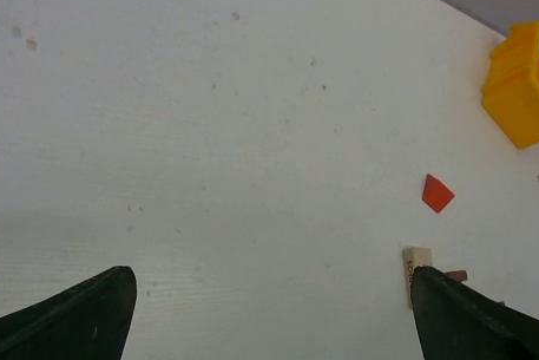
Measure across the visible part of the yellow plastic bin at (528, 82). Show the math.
Physical span ≈ 18.2 cm
Edges: (530, 21), (530, 145)
Span in pixels = 145 - 21 = 124 px
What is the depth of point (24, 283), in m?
0.26
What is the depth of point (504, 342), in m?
0.09
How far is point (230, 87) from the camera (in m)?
0.39
